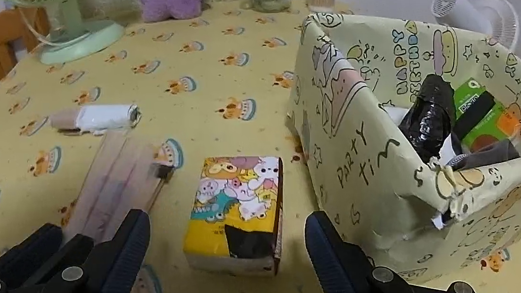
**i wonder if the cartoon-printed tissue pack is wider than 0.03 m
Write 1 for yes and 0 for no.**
1

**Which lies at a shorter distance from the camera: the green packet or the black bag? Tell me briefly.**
Pretty sure it's the black bag.

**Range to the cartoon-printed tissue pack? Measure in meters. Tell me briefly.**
0.158 m, roughly.

